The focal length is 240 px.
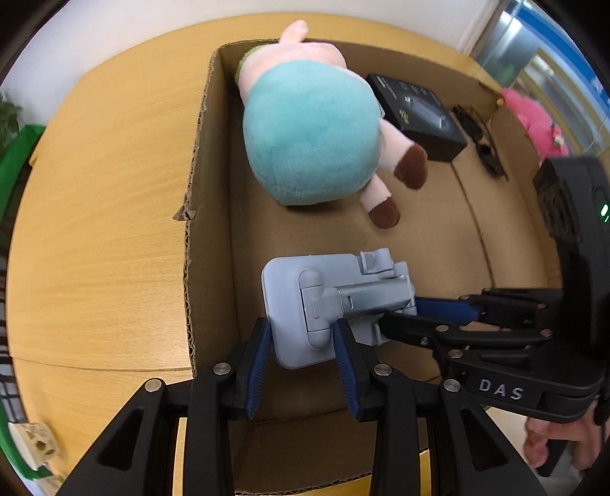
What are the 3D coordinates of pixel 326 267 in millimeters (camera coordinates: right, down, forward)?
(15, 3, 136)

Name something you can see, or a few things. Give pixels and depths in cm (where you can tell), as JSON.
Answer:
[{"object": "pink plush", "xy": [534, 122]}, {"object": "grey folding phone stand", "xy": [324, 305], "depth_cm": 12.6}, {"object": "wooden desk", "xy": [99, 229]}, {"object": "open cardboard box", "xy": [198, 183]}]

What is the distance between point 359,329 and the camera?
141mm

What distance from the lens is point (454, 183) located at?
0.225 meters

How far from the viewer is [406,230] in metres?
0.202

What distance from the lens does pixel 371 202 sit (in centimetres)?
16.9

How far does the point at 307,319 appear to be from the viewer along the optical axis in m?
0.123

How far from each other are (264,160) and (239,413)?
14.4 centimetres

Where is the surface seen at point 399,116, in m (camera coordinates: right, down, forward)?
(0.100, -0.148, 0.188)

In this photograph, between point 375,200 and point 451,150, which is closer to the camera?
point 375,200

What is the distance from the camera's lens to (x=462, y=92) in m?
0.239

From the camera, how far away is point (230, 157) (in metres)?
0.201

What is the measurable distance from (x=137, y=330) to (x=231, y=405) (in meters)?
0.159

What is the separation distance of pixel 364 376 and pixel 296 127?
0.463 feet

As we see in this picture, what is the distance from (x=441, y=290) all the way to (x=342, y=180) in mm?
138

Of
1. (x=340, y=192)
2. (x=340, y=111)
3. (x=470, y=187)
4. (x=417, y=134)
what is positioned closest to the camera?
(x=340, y=111)

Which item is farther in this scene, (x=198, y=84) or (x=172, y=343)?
(x=198, y=84)

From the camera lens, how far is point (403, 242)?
0.652 feet
